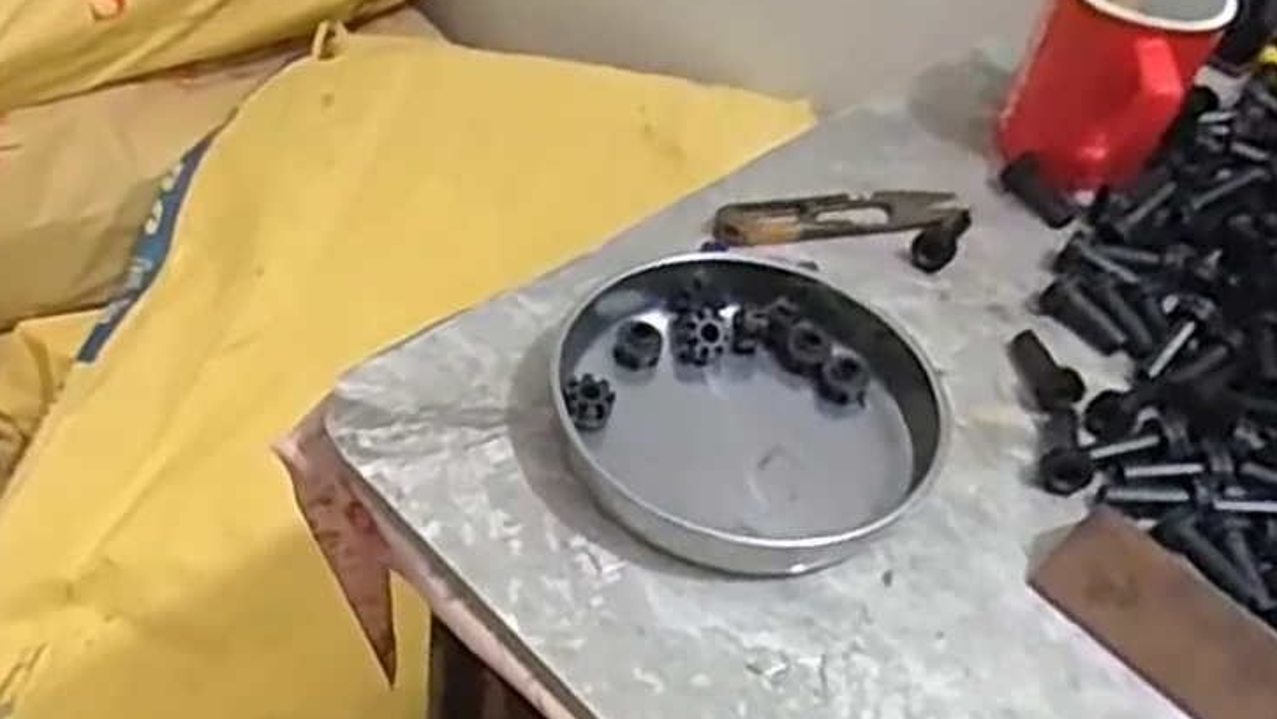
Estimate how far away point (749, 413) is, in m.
0.45
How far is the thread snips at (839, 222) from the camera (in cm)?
54.8
